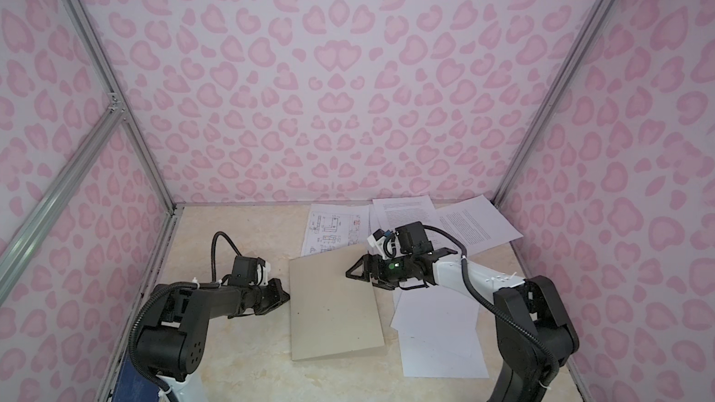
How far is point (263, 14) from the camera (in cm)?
82.0
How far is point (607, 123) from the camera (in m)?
0.810
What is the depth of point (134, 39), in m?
0.846
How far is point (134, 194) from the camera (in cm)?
106.8
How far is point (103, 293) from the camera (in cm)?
91.3
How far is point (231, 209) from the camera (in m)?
1.228
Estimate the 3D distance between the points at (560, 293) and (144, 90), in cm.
129.5
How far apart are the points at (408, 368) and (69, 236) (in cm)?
87.3
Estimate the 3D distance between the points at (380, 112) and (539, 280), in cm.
65.7
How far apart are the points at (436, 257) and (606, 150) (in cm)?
51.9
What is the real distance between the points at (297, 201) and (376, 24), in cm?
62.2
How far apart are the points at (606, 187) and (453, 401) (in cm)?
62.6
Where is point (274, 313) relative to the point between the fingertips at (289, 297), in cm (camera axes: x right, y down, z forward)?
-3.7, 3.5, -4.8
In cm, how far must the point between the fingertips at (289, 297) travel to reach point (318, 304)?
8.8
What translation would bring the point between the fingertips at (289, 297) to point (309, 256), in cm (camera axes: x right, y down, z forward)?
5.6, -11.0, 10.2
